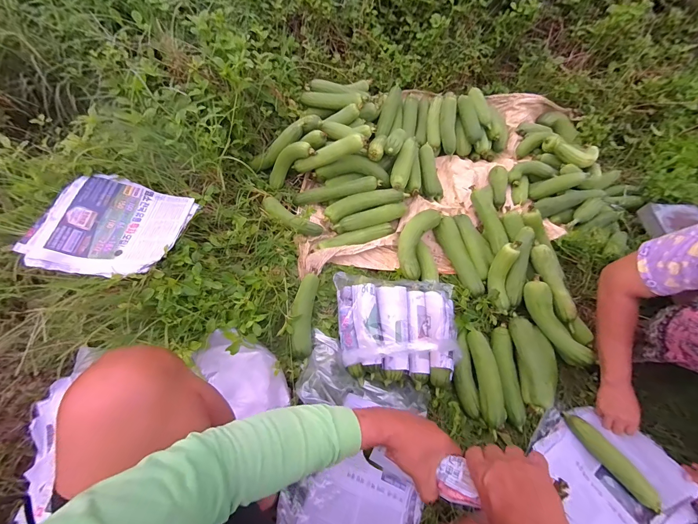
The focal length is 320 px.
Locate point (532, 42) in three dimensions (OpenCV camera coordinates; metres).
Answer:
(0.704, -0.843, 1.220)

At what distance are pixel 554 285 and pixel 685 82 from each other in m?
1.053

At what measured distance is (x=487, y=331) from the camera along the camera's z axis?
0.886 metres

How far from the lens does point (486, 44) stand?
1.231 metres

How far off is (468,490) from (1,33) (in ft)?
5.506

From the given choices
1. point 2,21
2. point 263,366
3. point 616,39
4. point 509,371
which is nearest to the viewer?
point 263,366

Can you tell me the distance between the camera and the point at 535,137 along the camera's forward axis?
1163 millimetres

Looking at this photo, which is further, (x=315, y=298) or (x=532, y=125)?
(x=532, y=125)

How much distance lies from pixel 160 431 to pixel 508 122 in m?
1.465

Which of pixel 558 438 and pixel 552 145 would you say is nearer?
pixel 558 438

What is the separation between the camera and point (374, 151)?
100.1 centimetres

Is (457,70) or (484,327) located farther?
(457,70)

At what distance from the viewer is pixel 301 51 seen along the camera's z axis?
120.2 cm

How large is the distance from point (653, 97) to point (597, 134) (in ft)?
0.988

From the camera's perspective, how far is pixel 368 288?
2.696 feet

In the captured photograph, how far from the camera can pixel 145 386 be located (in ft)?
1.175

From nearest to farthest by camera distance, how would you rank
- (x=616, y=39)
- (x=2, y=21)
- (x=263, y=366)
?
(x=263, y=366), (x=2, y=21), (x=616, y=39)

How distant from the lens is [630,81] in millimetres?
1174

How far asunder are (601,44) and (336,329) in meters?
1.468

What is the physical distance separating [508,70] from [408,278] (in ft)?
3.442

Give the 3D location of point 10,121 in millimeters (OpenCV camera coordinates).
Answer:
(-1084, -451, 1017)

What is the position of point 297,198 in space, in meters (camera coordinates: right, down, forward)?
(-0.170, -0.210, 1.057)

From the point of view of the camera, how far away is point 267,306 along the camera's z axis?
84.5cm
